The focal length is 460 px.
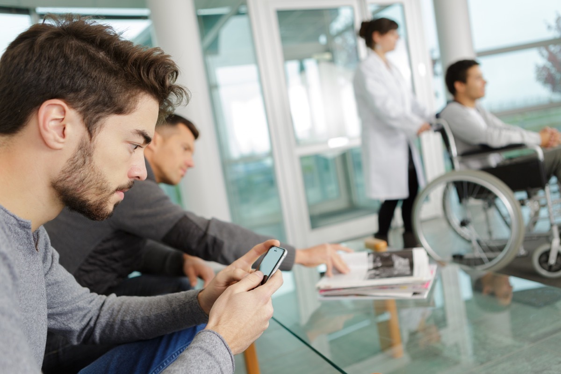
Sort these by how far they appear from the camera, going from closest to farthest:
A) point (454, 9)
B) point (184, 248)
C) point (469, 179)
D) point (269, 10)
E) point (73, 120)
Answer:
point (73, 120), point (184, 248), point (469, 179), point (269, 10), point (454, 9)

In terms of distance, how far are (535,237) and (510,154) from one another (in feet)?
7.13

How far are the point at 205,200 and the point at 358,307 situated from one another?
6.25ft

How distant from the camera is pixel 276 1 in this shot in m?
3.34

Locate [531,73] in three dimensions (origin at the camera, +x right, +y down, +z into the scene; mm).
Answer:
(2633, -1193, 4789)

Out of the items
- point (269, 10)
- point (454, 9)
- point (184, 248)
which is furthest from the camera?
point (454, 9)

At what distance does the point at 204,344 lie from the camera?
0.63 metres

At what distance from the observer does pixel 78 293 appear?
35.8 inches

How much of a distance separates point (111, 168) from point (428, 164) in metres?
3.62

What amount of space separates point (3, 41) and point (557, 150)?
10.3 feet

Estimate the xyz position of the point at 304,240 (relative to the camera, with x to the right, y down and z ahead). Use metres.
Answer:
(0.18, 0.41, 3.50)

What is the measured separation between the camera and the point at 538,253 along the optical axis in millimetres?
2082

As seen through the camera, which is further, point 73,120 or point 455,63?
point 455,63

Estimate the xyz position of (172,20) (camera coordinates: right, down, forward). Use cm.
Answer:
(-68, -104, 285)

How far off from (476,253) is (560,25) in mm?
3561

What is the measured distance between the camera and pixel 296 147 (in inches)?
135

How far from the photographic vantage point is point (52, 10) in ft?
9.77

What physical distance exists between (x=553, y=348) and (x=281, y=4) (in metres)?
3.04

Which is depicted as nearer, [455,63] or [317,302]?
[317,302]

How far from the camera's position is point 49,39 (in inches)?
27.0

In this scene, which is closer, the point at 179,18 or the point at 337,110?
the point at 179,18

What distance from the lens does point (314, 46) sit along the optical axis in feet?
11.4

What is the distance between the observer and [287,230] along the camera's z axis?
3430 mm
